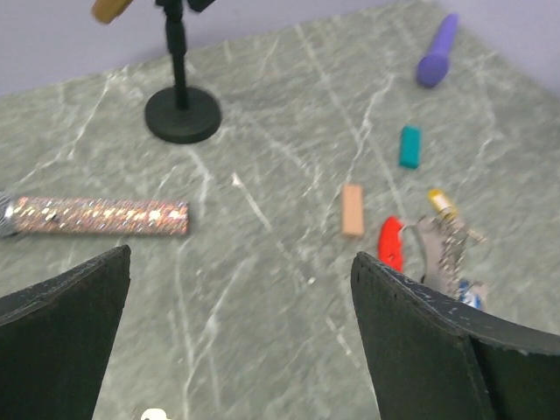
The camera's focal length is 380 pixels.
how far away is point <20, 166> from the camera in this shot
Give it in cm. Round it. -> 46 centimetres
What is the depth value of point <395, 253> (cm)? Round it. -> 46 centimetres
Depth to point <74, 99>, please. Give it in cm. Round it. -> 54 centimetres
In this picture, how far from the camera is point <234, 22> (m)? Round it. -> 0.65 metres
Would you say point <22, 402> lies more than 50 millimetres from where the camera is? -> yes
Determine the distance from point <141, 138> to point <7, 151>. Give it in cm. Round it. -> 17 centimetres
